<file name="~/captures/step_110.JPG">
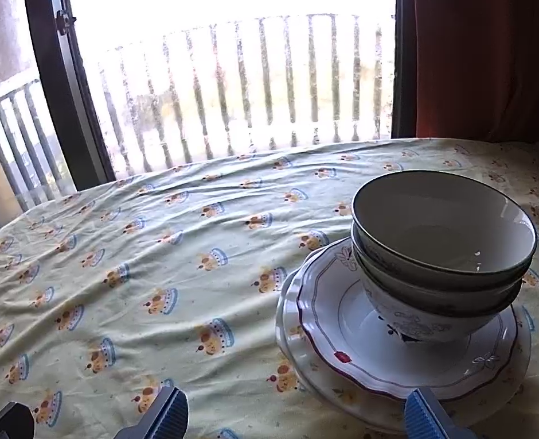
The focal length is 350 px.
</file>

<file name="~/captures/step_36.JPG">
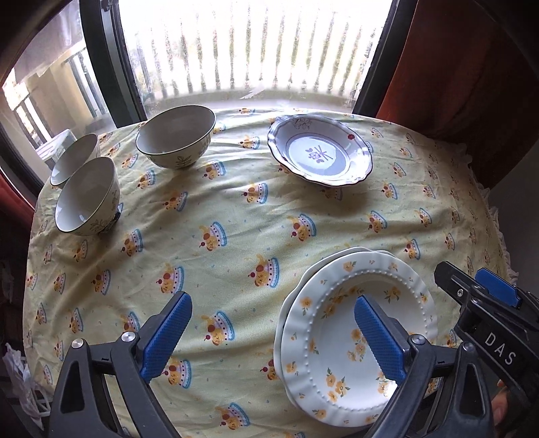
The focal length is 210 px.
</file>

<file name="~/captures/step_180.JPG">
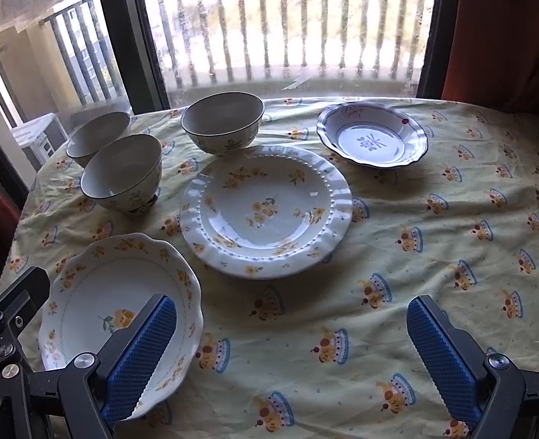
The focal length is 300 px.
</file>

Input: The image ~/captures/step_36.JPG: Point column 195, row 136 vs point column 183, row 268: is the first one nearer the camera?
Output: no
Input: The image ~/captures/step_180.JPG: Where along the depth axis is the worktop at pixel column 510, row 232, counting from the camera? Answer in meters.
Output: 0.32 m
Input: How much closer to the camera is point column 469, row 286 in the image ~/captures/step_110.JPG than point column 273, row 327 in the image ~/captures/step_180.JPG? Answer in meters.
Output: 0.12 m
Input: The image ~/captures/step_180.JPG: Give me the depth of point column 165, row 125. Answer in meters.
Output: 0.53 m
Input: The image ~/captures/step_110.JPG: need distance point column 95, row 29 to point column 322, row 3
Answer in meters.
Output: 0.50 m
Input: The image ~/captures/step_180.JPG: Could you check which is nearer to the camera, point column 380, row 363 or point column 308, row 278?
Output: point column 380, row 363
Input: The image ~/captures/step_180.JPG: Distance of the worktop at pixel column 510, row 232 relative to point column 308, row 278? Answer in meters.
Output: 0.30 m
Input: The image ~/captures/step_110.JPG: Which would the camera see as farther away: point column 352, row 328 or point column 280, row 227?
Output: point column 280, row 227
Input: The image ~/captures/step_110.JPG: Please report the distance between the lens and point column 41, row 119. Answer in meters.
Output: 2.00 m
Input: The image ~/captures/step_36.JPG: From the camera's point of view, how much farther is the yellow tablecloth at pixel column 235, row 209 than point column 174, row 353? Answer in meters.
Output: 0.09 m
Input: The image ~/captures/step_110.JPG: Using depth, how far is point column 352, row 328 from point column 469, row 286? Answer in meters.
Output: 0.12 m
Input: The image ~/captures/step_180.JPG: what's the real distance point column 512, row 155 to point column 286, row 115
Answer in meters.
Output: 0.45 m
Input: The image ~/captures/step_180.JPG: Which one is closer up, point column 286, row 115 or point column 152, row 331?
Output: point column 152, row 331
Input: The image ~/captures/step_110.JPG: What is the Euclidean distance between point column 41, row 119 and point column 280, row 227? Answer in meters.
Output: 2.34 m
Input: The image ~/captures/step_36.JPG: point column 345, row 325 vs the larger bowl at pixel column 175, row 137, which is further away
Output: the larger bowl at pixel column 175, row 137
